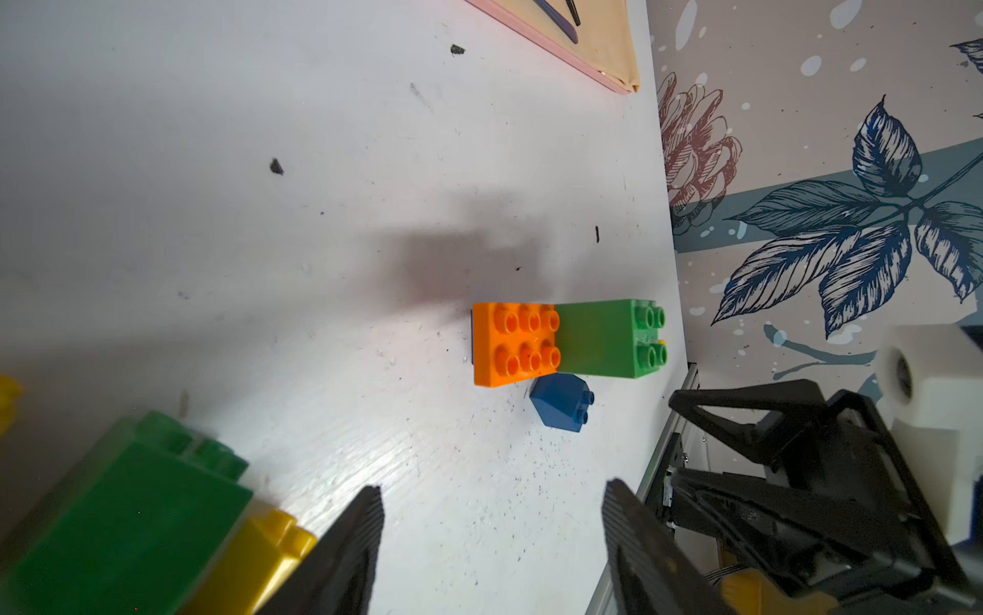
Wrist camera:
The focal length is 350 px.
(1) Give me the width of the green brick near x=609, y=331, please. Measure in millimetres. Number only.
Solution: 32
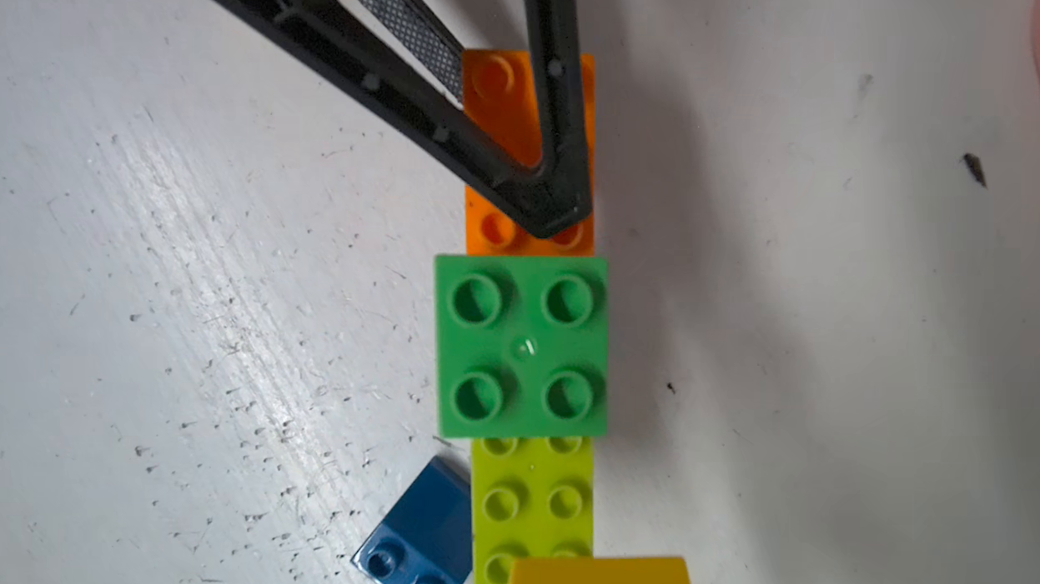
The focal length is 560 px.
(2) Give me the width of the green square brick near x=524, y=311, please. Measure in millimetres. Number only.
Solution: 36
